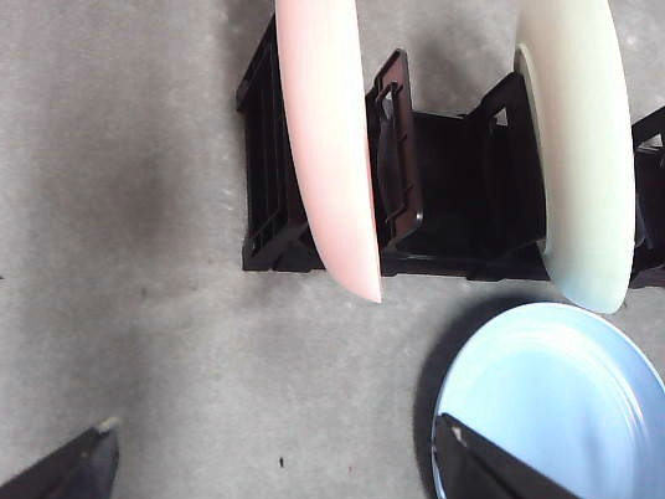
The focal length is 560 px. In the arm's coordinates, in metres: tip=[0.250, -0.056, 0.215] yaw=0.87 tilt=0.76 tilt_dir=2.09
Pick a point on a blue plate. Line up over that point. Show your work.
Blue plate: pixel (547, 381)
Spot straight below the gripper: (167, 472)
Gap right in the picture: about 0.251 m
Gap up in the picture: about 0.062 m
Picture right, in the arm's axes = (cos(yaw), sin(yaw)) = (cos(0.87), sin(0.87)) = (0.645, 0.764)
Picture up, in the arm's axes = (-sin(yaw), cos(yaw)) = (-0.764, 0.645)
Move = gap right * picture right + gap up * picture up = 0.251 * (0.645, 0.764) + 0.062 * (-0.764, 0.645) = (0.115, 0.232) m
Target = tip + move = (0.250, -0.056) + (0.115, 0.232) = (0.365, 0.176) m
Distance to move = sqrt(0.115^2 + 0.232^2) = 0.259 m
Lined up already (within 0.02 m)? 0.259 >= 0.02, so no
